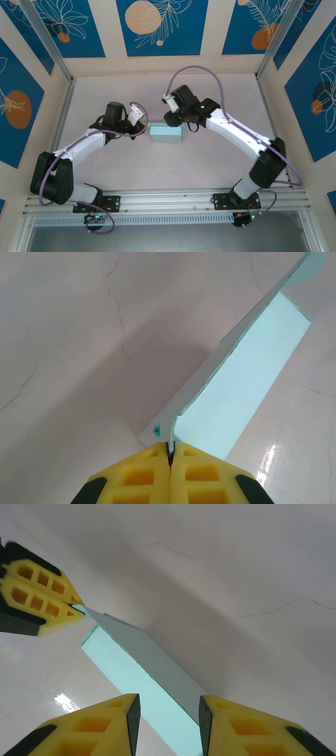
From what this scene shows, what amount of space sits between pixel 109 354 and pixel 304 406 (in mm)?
260

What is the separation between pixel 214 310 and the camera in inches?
12.67

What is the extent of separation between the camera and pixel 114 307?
293 millimetres

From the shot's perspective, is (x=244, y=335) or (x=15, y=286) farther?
(x=15, y=286)

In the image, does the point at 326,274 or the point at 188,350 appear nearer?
the point at 188,350

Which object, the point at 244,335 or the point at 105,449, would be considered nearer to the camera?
the point at 244,335

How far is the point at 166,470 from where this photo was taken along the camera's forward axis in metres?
0.067

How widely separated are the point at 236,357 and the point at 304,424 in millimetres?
191

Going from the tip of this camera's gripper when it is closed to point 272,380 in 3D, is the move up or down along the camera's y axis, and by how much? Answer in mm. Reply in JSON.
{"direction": "up", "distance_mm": 33}

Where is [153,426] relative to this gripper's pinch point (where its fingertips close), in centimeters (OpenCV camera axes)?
(-1.8, 1.9, 13.1)

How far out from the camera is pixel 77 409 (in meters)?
0.221

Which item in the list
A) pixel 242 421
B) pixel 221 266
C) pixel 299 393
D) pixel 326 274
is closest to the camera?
pixel 242 421

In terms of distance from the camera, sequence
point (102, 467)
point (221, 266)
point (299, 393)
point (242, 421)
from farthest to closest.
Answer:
1. point (221, 266)
2. point (299, 393)
3. point (102, 467)
4. point (242, 421)

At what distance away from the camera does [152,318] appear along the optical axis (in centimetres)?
29.4

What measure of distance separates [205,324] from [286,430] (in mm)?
178

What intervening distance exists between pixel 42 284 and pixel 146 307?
0.497ft

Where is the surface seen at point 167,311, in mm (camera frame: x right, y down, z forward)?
(-1, -98, 306)

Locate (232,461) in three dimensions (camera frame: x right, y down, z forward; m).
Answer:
(0.069, 0.091, 0.223)

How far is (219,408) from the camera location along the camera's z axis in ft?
0.398

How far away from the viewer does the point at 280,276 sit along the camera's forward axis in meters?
0.392

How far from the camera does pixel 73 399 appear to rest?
22.6 cm

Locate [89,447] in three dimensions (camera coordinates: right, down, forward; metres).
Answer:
(-0.079, 0.070, 0.206)

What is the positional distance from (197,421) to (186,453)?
0.035m

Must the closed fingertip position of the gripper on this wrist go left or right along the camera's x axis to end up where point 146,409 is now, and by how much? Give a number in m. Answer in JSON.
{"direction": "left", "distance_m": 0.026}

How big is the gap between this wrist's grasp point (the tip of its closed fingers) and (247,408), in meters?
0.061

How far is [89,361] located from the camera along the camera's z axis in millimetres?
249

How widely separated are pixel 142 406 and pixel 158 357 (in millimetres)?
69
